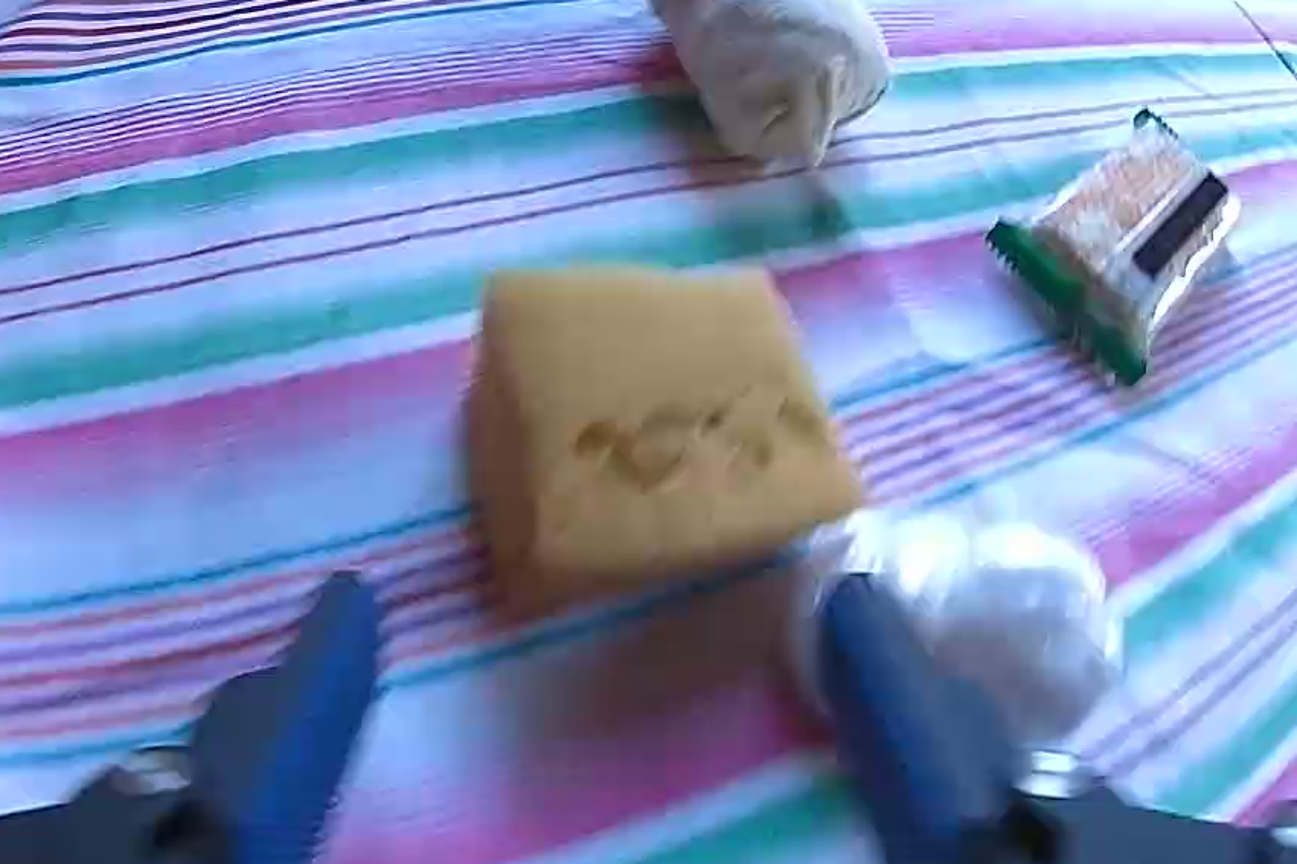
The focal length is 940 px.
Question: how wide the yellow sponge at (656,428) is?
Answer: approx. 70 millimeters

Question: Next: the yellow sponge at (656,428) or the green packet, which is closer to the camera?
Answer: the yellow sponge

